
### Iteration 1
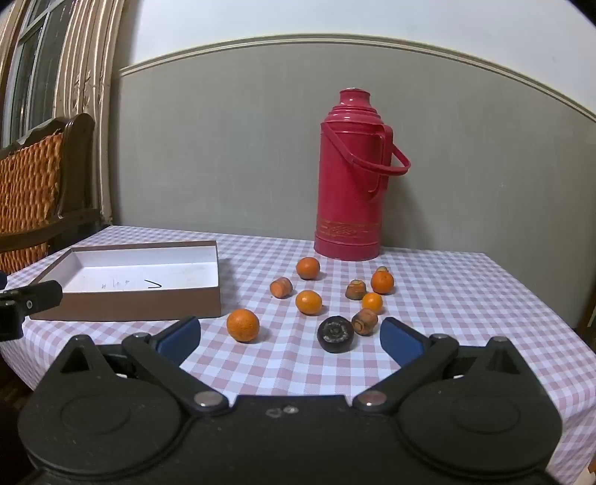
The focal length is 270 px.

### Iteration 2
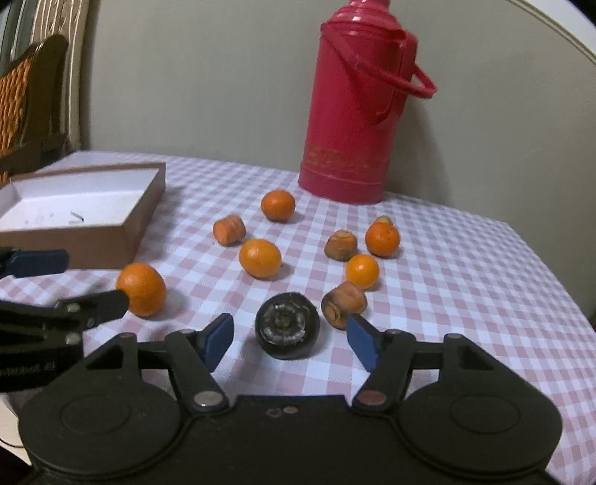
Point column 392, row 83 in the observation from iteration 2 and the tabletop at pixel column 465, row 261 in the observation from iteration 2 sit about 24.6 cm from each other.

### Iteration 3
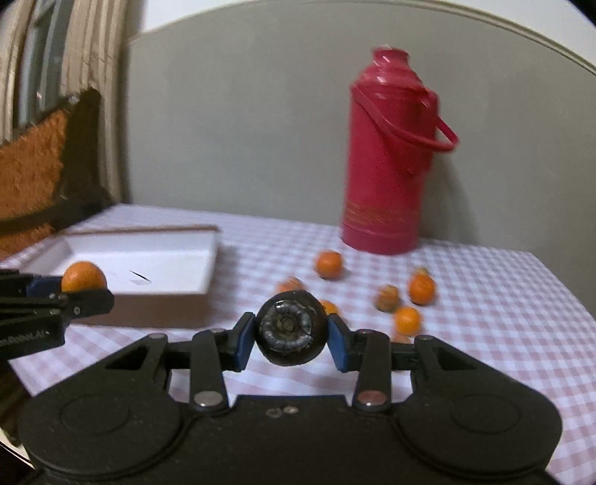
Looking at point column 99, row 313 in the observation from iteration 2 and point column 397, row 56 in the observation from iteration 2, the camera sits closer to point column 99, row 313 in the observation from iteration 2.
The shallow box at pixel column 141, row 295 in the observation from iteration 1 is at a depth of 31.9 cm.
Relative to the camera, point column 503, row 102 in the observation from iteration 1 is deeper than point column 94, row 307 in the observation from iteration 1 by 21.4 cm.
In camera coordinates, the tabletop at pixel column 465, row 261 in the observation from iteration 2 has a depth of 31.6 cm.
